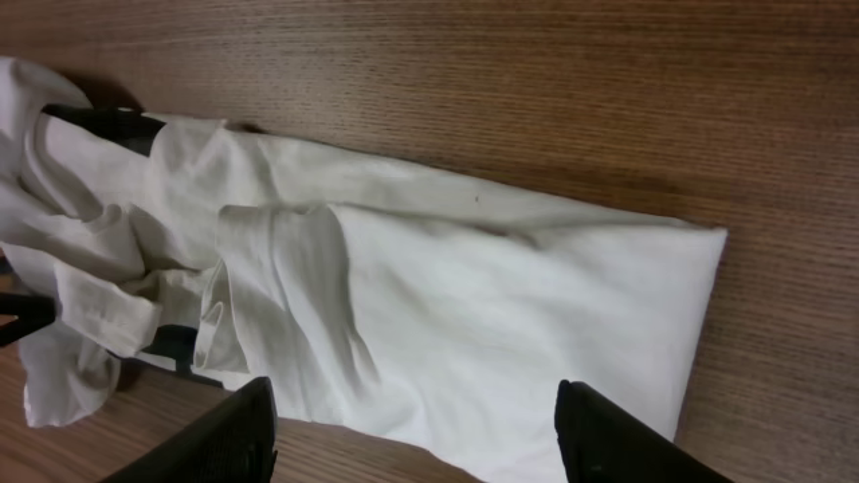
From the tips of the fingers, how far is it to the white fabric at column 383, row 281 (inches)? Roughly is fine.
=> approximately 4 inches
